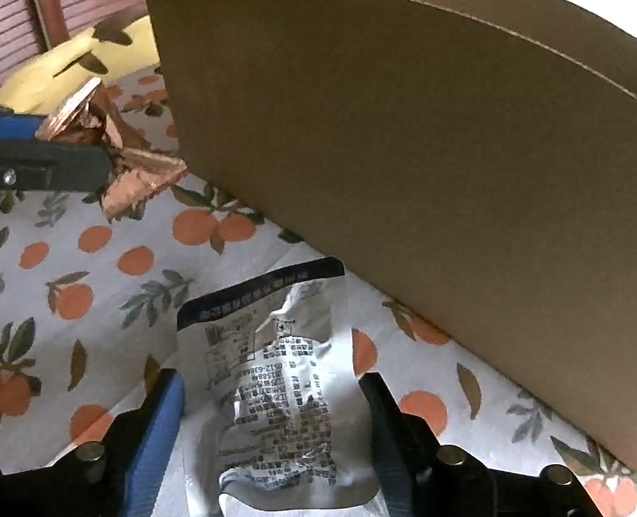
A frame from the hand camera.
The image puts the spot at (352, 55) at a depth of 10 centimeters.
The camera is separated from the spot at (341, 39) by 10 centimeters.
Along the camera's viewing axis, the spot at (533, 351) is 13 centimeters out.
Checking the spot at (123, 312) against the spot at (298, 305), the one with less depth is the spot at (298, 305).
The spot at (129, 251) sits 18 centimeters from the camera.
